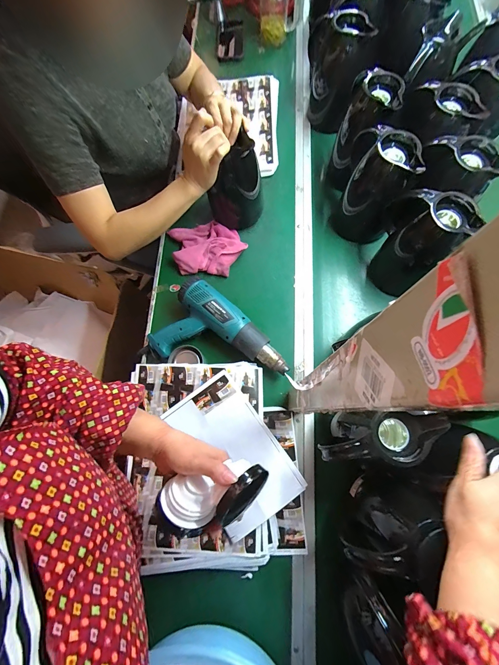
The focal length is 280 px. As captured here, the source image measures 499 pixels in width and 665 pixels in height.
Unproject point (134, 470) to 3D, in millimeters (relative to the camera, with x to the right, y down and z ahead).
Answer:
(-221, 264, 525)

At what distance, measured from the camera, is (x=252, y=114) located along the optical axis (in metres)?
0.783

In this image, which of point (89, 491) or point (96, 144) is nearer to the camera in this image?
point (89, 491)

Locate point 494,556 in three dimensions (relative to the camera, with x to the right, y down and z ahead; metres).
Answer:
(0.233, 0.213, 0.260)

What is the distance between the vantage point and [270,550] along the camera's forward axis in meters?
0.487

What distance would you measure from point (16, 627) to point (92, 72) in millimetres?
674

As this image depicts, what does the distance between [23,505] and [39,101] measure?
585 millimetres

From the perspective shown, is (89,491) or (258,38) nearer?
(89,491)

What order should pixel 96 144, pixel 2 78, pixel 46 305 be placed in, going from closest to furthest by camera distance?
pixel 2 78 < pixel 96 144 < pixel 46 305

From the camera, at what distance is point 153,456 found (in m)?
0.364

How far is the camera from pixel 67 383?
13.39 inches

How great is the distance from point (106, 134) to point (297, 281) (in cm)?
47.9

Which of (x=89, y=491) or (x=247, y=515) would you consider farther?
(x=247, y=515)

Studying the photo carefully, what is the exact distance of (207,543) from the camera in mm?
487

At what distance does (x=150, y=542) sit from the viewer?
19.35 inches

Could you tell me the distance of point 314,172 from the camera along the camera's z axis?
74.0 cm

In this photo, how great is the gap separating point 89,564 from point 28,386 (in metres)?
0.195

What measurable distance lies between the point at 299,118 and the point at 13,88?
65.3cm

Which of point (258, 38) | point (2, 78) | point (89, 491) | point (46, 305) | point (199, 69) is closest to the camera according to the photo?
point (89, 491)

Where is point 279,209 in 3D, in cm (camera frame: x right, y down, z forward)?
(7.5, -30.5, 68.6)

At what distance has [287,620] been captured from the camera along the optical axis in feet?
1.557

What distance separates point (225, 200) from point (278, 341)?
36.2 cm

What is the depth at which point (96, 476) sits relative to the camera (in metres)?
0.292
